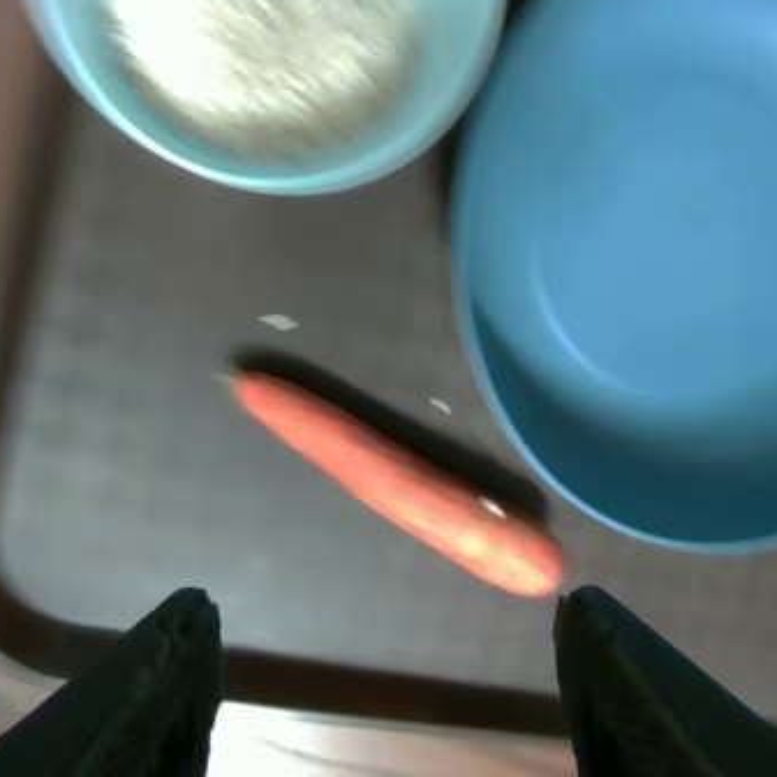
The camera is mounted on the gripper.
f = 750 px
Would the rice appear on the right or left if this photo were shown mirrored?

Right.

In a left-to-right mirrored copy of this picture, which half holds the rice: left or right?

Right.

